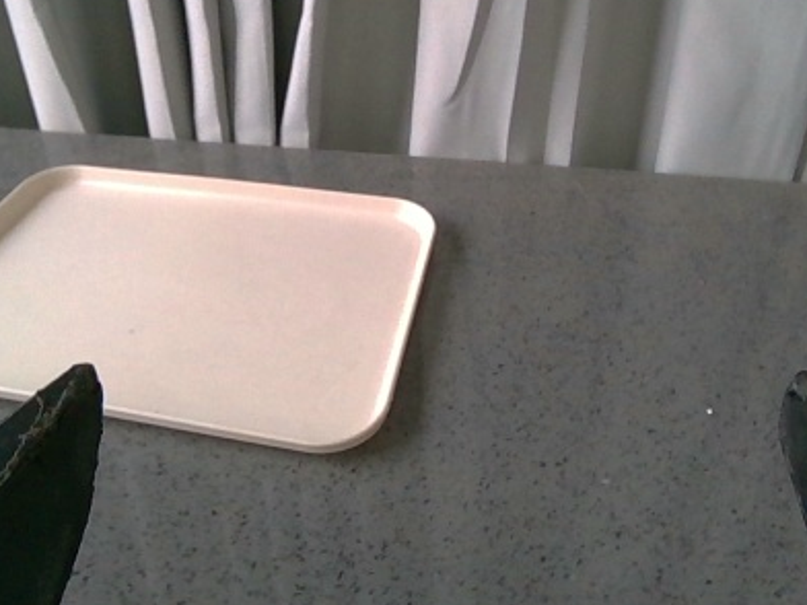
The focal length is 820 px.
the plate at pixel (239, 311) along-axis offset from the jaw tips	0.317 meters
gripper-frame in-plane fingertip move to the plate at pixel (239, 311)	left 0.090 meters, down 0.228 meters
